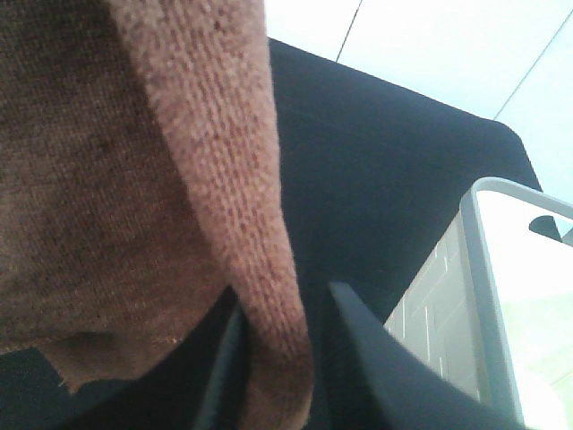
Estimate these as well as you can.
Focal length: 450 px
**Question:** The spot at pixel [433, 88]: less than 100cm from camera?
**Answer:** Yes.

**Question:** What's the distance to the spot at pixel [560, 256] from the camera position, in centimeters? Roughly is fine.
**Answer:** 40cm.

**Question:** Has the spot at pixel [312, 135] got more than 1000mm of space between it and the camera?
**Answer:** No.

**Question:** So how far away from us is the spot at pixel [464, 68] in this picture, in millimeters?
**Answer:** 816mm.

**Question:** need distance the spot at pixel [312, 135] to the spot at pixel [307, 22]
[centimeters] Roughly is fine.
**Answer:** 25cm.

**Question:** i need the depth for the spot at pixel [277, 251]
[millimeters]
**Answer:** 99mm.

